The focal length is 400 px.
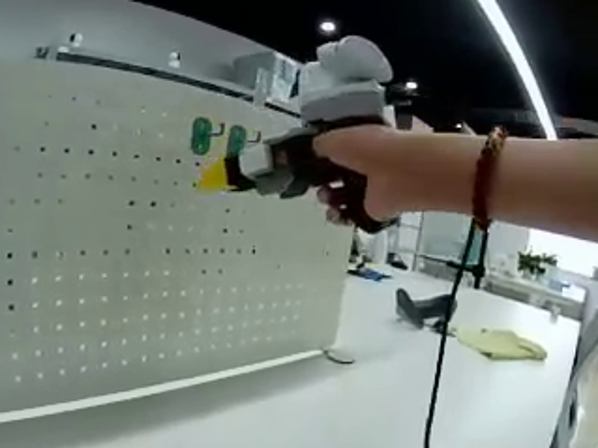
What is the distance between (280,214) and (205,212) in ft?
0.406

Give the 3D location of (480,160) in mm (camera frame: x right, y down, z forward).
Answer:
(113, -45, 229)

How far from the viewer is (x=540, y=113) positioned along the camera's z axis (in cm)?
370.0

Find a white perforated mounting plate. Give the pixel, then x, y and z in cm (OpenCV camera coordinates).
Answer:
(79, 244), at (-21.9, 1.2, 35.7)

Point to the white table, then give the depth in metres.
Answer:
[265, 439], 0.377 metres

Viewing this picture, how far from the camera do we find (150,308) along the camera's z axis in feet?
1.392

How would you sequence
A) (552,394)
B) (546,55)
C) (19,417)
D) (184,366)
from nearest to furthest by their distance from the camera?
(19,417)
(184,366)
(552,394)
(546,55)

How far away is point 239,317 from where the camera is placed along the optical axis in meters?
0.525

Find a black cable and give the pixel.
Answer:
(437,368)

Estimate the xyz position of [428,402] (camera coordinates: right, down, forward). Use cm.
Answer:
(20.0, 25.5, 52.7)

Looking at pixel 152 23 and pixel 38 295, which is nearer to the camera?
pixel 38 295

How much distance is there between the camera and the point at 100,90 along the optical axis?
0.354m

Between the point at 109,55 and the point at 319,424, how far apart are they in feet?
7.653

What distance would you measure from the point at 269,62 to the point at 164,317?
304.6cm

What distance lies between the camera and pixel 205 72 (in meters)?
3.187

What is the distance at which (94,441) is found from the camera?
30.8 cm

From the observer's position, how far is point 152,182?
1.350 ft

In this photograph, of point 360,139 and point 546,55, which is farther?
point 546,55

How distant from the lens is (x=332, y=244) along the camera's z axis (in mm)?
650

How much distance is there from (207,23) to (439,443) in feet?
11.611
